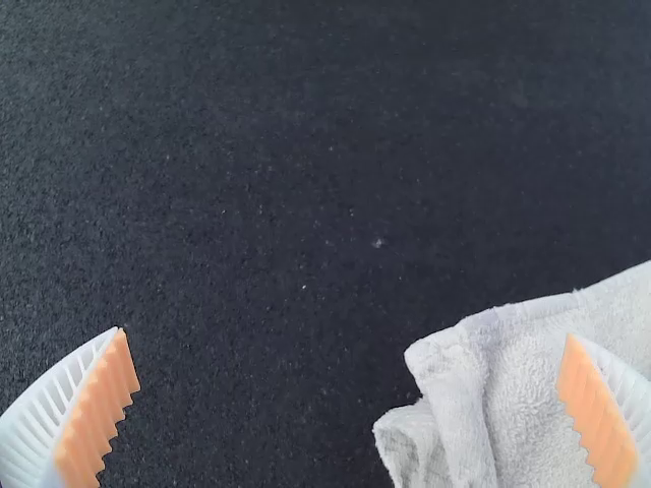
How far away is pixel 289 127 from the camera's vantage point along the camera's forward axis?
0.243 metres

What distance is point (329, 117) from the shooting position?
24.8cm

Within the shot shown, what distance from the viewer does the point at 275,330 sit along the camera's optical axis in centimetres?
21.0

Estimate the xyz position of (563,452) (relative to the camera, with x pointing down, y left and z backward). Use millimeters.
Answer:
(68, -72, -168)

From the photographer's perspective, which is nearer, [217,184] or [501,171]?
[217,184]

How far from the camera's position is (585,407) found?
0.110m

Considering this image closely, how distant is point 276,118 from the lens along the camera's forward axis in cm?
24.3

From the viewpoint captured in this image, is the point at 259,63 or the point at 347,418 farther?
the point at 259,63

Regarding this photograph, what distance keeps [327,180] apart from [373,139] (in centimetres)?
3.1

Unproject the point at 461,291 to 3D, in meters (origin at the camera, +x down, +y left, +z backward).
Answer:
(0.015, -0.045, -0.227)

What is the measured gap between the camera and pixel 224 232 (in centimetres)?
22.1

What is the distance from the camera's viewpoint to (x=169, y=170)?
22.6cm

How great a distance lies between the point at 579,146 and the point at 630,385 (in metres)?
0.195

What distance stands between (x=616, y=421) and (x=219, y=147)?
0.194 m

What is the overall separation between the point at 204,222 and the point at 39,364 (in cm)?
9.3

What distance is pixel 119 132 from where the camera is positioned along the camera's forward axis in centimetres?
22.9

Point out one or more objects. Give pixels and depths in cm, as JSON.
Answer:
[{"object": "towel", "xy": [529, 407], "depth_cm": 17.0}]

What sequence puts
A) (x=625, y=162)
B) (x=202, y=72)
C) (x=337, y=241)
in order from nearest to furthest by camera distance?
1. (x=337, y=241)
2. (x=202, y=72)
3. (x=625, y=162)
